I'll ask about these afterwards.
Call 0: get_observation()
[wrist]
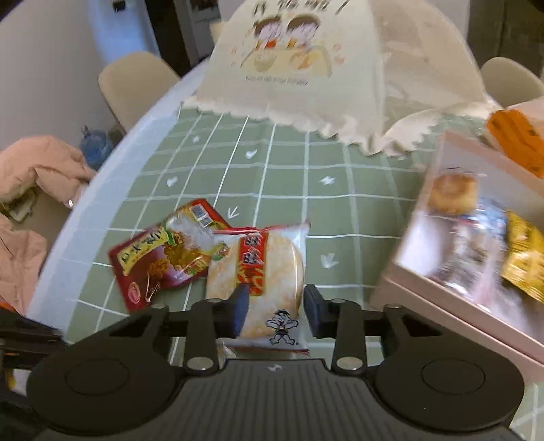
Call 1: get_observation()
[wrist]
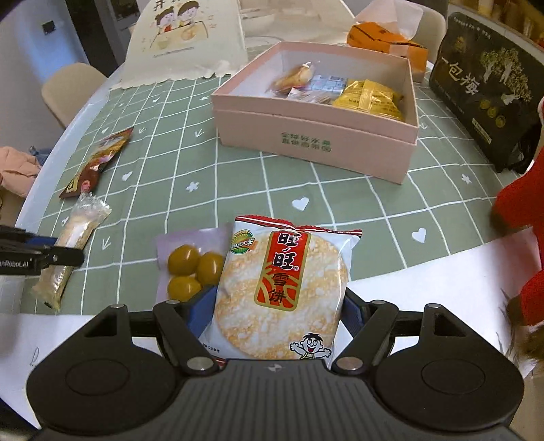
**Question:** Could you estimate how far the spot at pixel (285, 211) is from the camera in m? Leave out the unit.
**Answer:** 0.214

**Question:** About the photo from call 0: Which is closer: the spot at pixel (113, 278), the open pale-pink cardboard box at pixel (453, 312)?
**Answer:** open pale-pink cardboard box at pixel (453, 312)

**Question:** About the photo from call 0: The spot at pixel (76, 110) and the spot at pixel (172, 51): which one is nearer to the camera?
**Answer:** spot at pixel (76, 110)

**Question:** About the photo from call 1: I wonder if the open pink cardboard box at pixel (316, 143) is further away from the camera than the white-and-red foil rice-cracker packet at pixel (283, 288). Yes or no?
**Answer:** Yes

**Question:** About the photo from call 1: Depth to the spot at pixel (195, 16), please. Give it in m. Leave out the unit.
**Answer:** 0.363

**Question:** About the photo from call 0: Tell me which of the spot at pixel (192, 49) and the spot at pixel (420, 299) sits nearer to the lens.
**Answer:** spot at pixel (420, 299)

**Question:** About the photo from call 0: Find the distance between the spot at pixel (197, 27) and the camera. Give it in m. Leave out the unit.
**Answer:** 2.806

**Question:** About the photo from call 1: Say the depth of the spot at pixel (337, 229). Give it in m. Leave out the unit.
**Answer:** 0.199

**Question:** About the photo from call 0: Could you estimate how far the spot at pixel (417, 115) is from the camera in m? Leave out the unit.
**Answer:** 0.317

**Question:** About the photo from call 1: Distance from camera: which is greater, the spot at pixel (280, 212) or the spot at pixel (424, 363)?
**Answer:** spot at pixel (280, 212)

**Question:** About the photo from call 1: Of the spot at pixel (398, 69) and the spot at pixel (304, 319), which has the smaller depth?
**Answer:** spot at pixel (304, 319)

